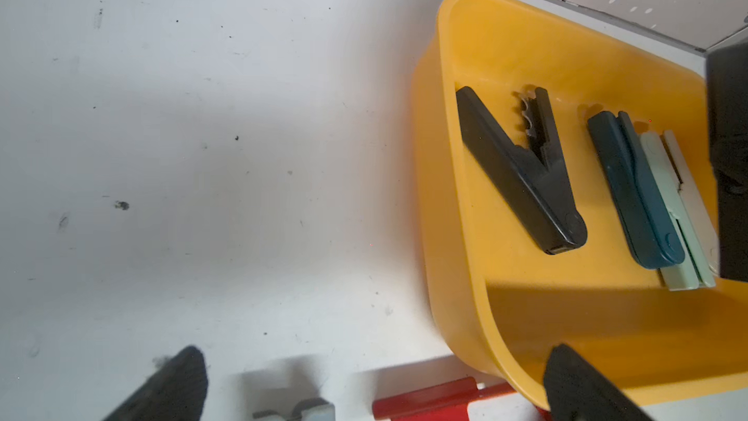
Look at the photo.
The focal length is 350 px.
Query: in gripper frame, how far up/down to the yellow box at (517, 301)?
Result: 10.9 centimeters down.
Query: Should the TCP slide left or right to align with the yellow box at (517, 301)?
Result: Right.
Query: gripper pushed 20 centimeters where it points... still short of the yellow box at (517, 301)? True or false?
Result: False.
